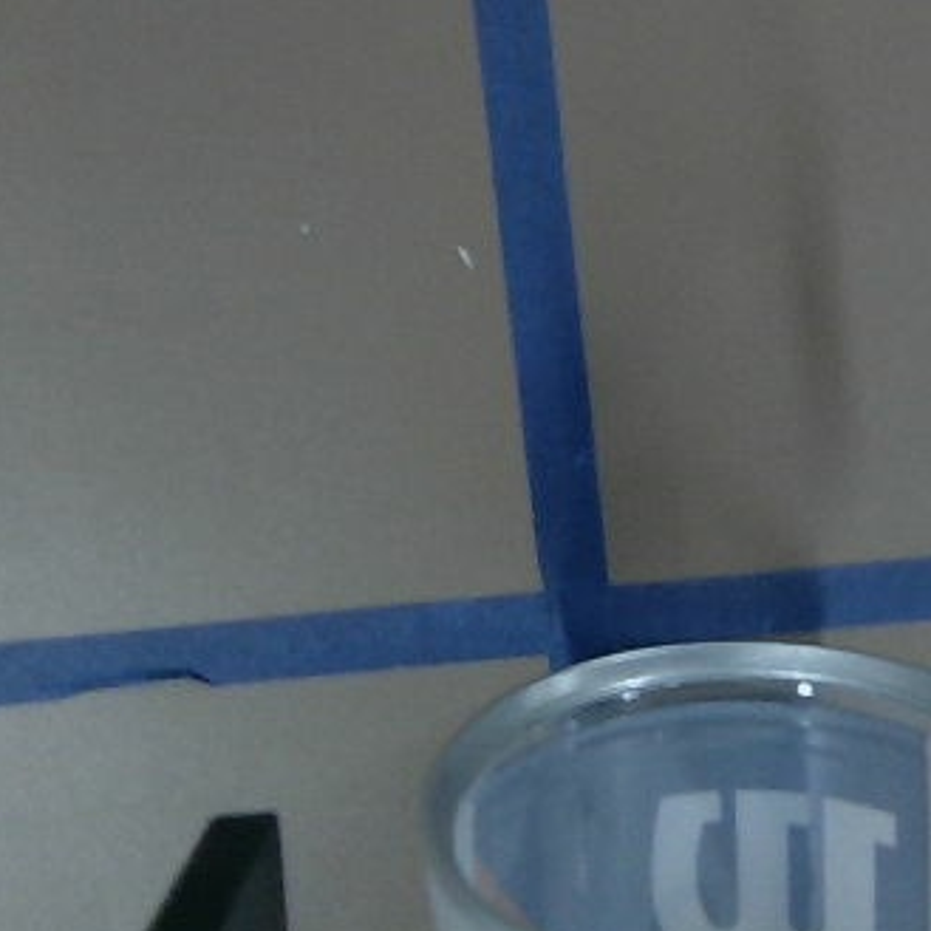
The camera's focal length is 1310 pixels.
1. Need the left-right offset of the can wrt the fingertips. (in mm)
right by 6 mm
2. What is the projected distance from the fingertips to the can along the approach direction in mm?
approximately 32 mm
